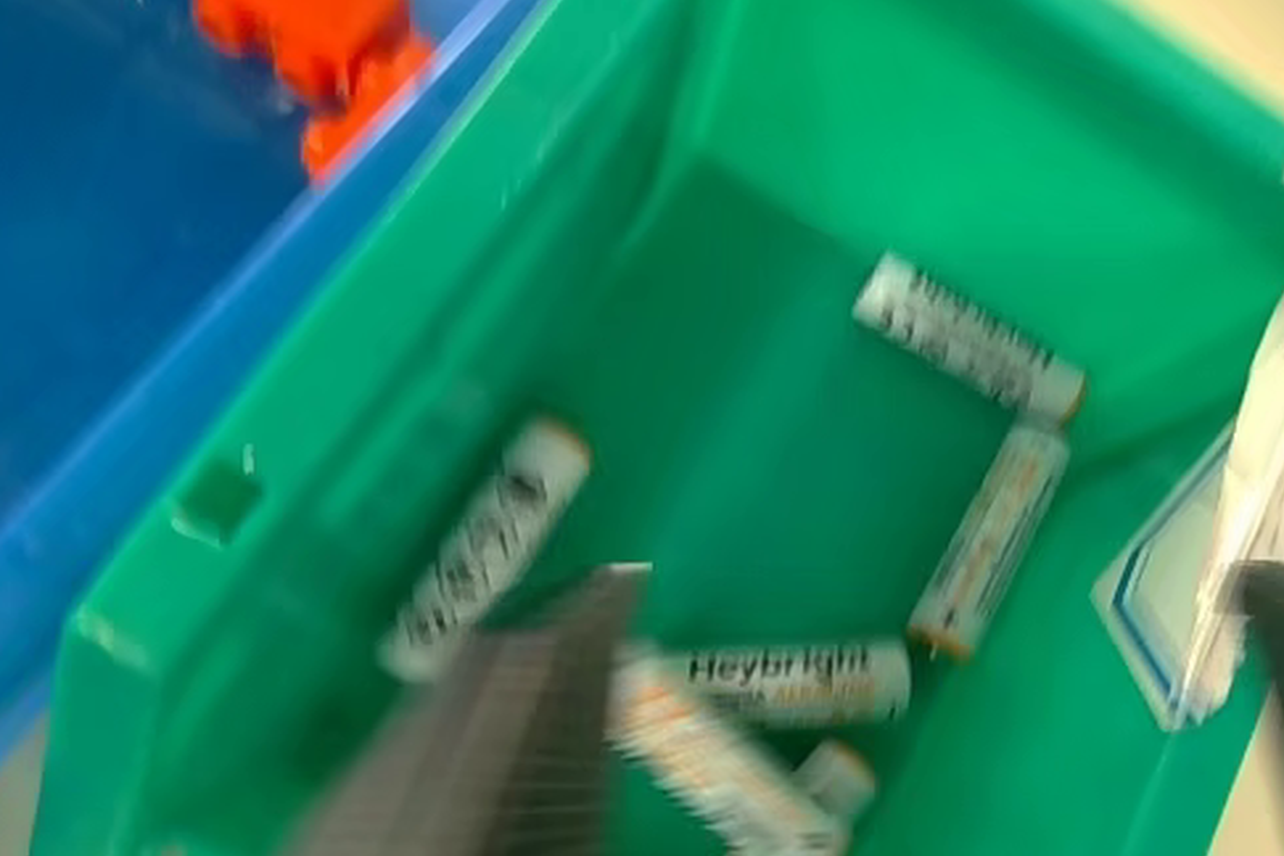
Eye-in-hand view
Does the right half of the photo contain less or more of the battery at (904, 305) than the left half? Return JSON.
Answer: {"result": "more"}
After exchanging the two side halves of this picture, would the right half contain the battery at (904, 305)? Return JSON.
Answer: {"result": "no"}
